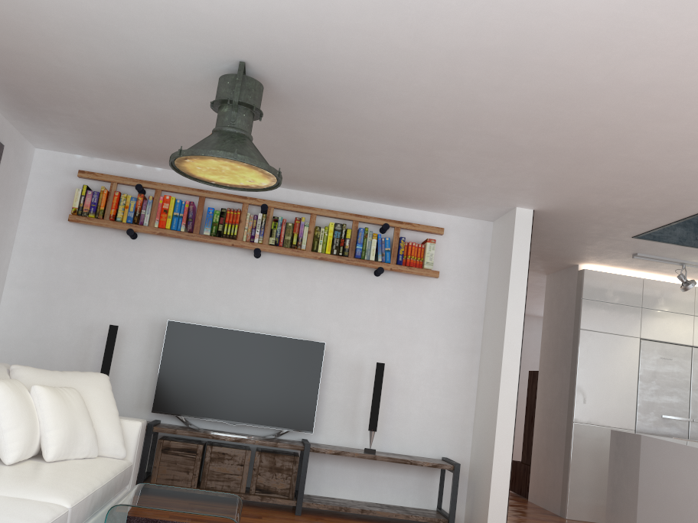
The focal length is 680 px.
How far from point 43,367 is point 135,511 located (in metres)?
1.55

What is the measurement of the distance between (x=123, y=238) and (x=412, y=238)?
2.37 metres

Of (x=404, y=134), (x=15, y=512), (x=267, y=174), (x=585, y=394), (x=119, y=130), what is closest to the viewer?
(x=15, y=512)

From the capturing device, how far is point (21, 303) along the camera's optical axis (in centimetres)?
526

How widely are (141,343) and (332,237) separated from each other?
1.73m

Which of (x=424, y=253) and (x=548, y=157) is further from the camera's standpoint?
(x=424, y=253)

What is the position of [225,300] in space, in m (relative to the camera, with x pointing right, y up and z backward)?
(-1.00, -0.32, -5.47)

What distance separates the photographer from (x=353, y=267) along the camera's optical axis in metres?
5.64

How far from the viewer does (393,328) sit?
18.4 ft

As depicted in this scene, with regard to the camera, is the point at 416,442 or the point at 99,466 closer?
the point at 99,466

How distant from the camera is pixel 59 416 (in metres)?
3.36

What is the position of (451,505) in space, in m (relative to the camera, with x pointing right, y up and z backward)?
(0.76, -1.81, -5.06)

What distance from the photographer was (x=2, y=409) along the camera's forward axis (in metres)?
3.08

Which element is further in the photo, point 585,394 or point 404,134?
point 585,394

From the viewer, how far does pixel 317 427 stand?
5.40 metres

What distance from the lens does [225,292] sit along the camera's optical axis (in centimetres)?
547

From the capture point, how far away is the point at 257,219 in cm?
548

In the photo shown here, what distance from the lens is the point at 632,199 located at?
4790mm

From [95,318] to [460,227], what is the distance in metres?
3.08

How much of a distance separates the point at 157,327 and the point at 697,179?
3.98 metres

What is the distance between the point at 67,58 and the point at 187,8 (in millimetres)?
1063

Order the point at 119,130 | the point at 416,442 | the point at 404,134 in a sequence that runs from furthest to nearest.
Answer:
the point at 416,442
the point at 119,130
the point at 404,134

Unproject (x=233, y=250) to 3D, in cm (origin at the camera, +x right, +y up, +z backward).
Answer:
(-95, 9, -554)
